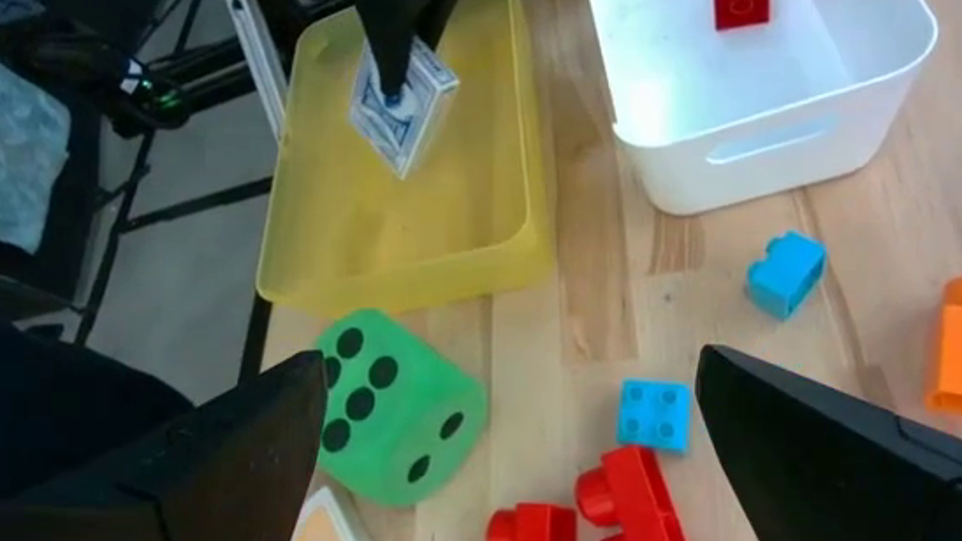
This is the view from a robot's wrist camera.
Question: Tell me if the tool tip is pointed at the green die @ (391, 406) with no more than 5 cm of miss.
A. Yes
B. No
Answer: B

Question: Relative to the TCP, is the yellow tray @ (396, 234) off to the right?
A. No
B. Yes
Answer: A

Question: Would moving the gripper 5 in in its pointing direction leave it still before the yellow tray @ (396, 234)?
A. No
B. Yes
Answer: B

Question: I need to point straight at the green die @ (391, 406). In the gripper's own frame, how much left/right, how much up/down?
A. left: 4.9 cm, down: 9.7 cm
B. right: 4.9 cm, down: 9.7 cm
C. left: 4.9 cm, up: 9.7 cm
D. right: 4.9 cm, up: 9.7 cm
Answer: A

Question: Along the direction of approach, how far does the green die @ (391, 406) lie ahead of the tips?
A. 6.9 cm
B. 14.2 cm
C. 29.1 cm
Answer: B

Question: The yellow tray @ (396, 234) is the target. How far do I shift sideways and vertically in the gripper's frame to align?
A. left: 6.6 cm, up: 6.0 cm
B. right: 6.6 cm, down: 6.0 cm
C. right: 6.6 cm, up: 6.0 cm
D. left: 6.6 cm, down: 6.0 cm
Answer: D

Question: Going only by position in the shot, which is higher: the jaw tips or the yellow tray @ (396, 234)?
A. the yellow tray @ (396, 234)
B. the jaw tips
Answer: A

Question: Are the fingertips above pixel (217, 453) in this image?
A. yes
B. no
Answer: A

